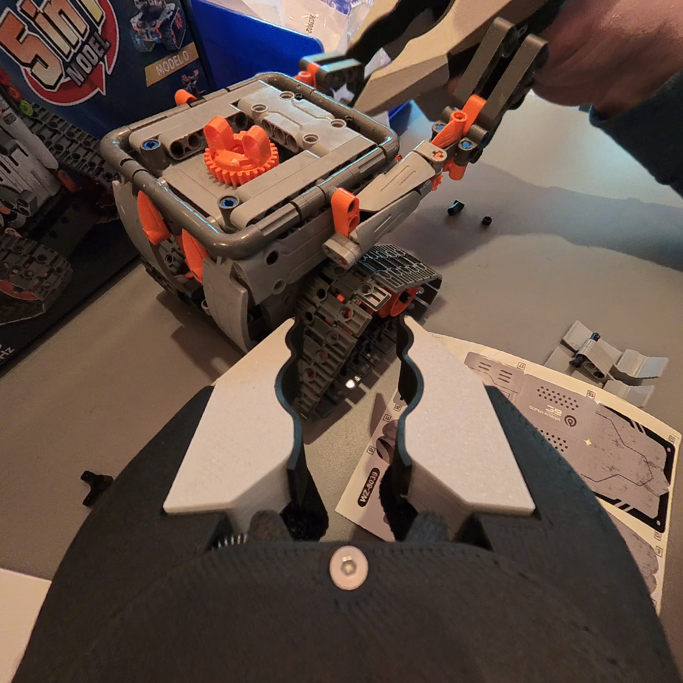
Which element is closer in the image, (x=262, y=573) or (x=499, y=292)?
(x=262, y=573)

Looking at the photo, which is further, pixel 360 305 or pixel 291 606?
pixel 360 305

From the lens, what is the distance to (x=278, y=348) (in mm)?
109

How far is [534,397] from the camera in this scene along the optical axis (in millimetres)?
182

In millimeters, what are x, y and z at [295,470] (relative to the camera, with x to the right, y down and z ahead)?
(-10, 30, 71)

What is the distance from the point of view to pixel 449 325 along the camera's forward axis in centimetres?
22.7

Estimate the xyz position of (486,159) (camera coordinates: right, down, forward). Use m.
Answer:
(0.153, -0.190, 0.328)

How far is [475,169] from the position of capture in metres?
0.32

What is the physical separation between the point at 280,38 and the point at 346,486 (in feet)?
0.96

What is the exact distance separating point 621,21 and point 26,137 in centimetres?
32.3

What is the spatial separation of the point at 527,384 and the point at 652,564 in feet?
0.35

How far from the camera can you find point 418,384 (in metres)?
0.09

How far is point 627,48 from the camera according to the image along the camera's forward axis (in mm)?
183

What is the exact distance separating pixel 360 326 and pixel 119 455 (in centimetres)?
15.6

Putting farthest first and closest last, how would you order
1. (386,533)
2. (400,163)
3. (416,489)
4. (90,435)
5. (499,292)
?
(499,292), (90,435), (386,533), (400,163), (416,489)

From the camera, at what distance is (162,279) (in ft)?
0.66

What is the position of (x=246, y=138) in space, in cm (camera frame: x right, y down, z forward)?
(-3.4, -7.5, 11.9)

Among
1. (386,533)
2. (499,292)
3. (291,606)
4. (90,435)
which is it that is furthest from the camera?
(499,292)

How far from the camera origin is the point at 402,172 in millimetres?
129

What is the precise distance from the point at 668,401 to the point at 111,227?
39.3 cm

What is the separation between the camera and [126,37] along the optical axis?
184 millimetres

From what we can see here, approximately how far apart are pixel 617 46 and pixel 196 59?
26.2 centimetres

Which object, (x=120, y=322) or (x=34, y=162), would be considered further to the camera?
(x=120, y=322)
